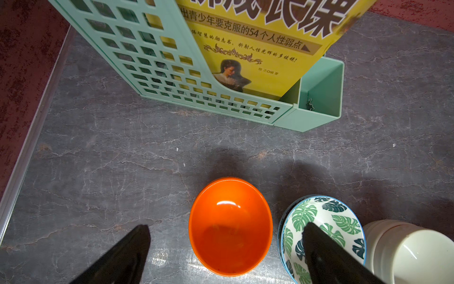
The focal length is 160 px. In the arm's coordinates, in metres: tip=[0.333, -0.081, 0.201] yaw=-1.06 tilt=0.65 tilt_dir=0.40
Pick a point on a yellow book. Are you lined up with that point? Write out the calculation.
Yellow book: pixel (262, 40)
Spot straight below the gripper: (217, 195)
Offset right in the image ≈ 0.037 m
Offset up in the image ≈ 0.144 m
Image right, in the arm's axes = (cos(yaw), sin(yaw)) = (cos(-1.06), sin(-1.06)) = (0.489, -0.872)
Image up, in the arm's axes = (-sin(yaw), cos(yaw)) = (0.872, 0.489)
Move = offset right · image right + offset up · image up = 0.037 · (0.489, -0.872) + 0.144 · (0.872, 0.489) = (0.144, 0.038) m
Goal = tip + move = (0.333, -0.081) + (0.144, 0.038) = (0.477, -0.043) m
Distance to move = √(0.144² + 0.038²) = 0.149 m
Lined up (within 0.02 m)? 0.149 ≥ 0.02, so no
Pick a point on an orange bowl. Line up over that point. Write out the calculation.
Orange bowl: pixel (230, 220)
Spot straight below the gripper: (217, 195)
Offset right in the image ≈ 0.021 m
Offset up in the image ≈ -0.038 m
Image right, in the arm's axes = (cos(yaw), sin(yaw)) = (cos(-1.06), sin(-1.06)) = (0.489, -0.872)
Image up, in the arm's axes = (-sin(yaw), cos(yaw)) = (0.872, 0.489)
Move = offset right · image right + offset up · image up = 0.021 · (0.489, -0.872) + (-0.038) · (0.872, 0.489) = (-0.023, -0.037) m
Goal = tip + move = (0.333, -0.081) + (-0.023, -0.037) = (0.310, -0.118) m
Distance to move = √((-0.023)² + (-0.037)²) = 0.044 m
Lined up already (within 0.02 m)? 0.044 ≥ 0.02, so no
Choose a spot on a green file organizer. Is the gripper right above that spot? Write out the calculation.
Green file organizer: pixel (164, 69)
Spot straight below the gripper: (217, 195)
Offset right in the image ≈ -0.068 m
Offset up in the image ≈ 0.151 m
Image right, in the arm's axes = (cos(yaw), sin(yaw)) = (cos(-1.06), sin(-1.06)) = (0.489, -0.872)
Image up, in the arm's axes = (-sin(yaw), cos(yaw)) = (0.872, 0.489)
Move = offset right · image right + offset up · image up = -0.068 · (0.489, -0.872) + 0.151 · (0.872, 0.489) = (0.098, 0.133) m
Goal = tip + move = (0.333, -0.081) + (0.098, 0.133) = (0.431, 0.052) m
Distance to move = √(0.098² + 0.133²) = 0.165 m
Lined up (within 0.02 m)? 0.165 ≥ 0.02, so no
